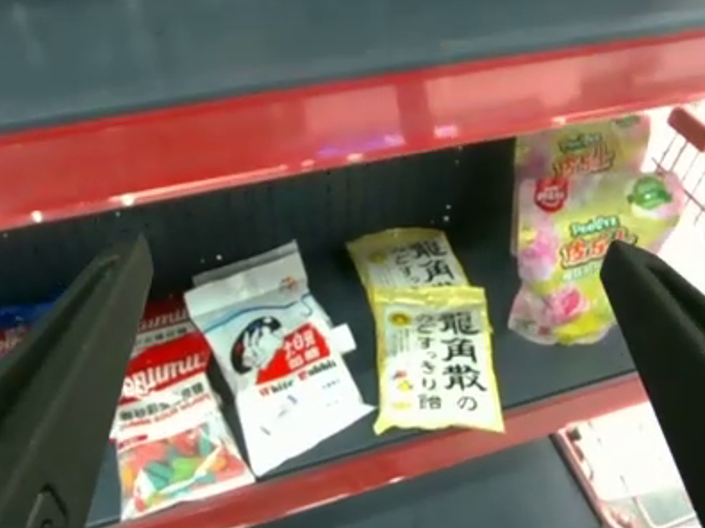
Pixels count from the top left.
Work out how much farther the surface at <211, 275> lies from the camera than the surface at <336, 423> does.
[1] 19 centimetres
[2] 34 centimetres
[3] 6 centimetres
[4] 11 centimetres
4
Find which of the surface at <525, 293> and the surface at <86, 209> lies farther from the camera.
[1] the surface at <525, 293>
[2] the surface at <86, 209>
1
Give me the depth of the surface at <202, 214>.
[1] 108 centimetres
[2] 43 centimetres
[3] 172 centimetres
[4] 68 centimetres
4
